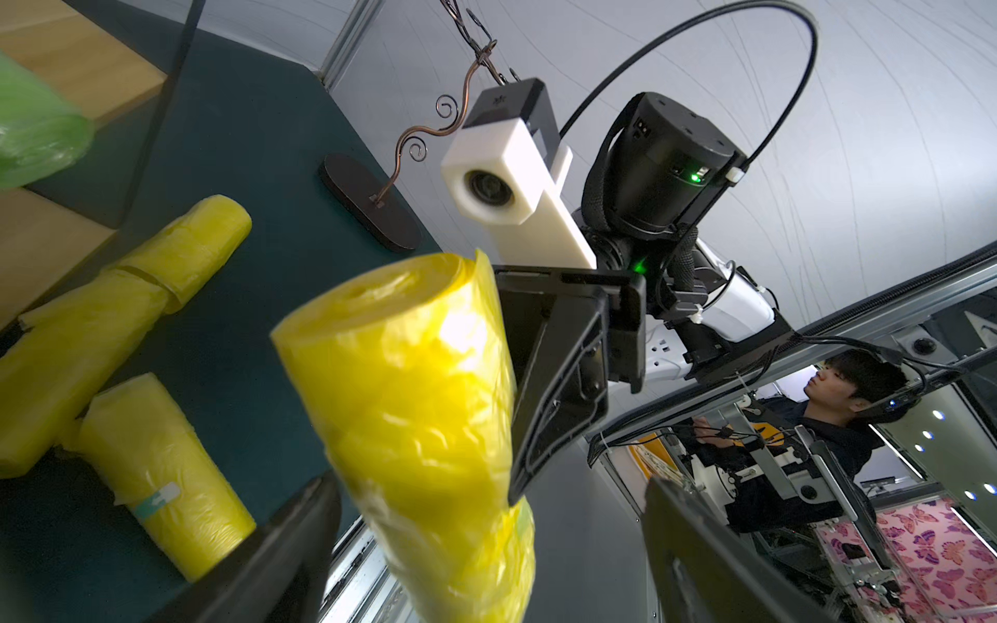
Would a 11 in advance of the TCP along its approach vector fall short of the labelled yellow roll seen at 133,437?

No.

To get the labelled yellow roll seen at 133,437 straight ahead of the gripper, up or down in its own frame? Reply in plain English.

The gripper should go down.

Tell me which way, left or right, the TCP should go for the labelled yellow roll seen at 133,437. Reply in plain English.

Pretty sure it's left.

